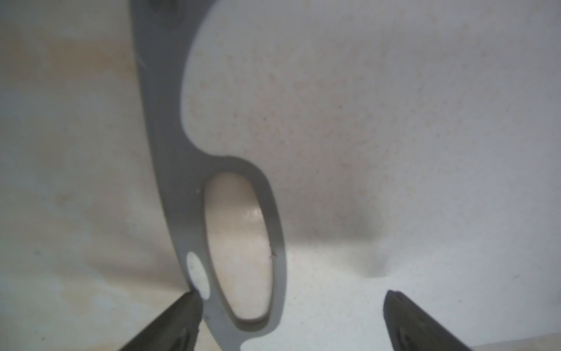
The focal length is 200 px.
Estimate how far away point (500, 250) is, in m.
0.101
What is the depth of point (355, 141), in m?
0.066
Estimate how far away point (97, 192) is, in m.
0.066
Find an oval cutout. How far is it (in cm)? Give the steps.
Position in the image: (236, 229)
Edges: (209, 251), (268, 240)
Size in the image = sqrt((268 - 209)^2 + (251 - 240)^2) = 60 px
Actual size: about 2.5 cm
Distance = focal length * actual size / size in the image = 200 * 2.5 / 60 = 8.3 cm
